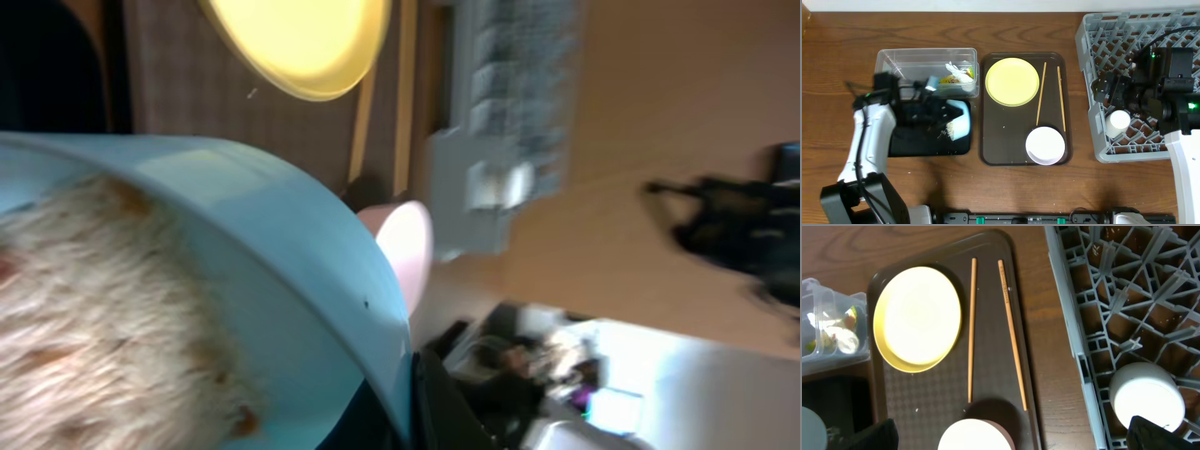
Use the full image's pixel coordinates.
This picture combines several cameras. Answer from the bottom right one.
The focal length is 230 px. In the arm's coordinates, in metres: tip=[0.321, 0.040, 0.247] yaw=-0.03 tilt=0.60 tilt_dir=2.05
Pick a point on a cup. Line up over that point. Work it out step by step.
Cup: at (1145, 397)
Going straight down, the gripper lands at: (1065, 392)
Offset right in the picture ≈ 0.083 m
Offset up in the picture ≈ 0.004 m
Picture right, in the arm's axes = (cos(yaw), sin(yaw)) = (cos(-0.03), sin(-0.03)) = (1.000, -0.030)
Picture up, in the arm's axes = (-sin(yaw), cos(yaw)) = (0.030, 1.000)
Move = offset right * picture right + offset up * picture up = 0.083 * (1.000, -0.030) + 0.004 * (0.030, 1.000) = (0.083, 0.002) m
Goal = tip + move = (0.321, 0.040) + (0.083, 0.002) = (0.404, 0.042) m
Length of the move = sqrt(0.083^2 + 0.002^2) = 0.083 m
Lined up already (within 0.02 m)? 0.083 >= 0.02, so no
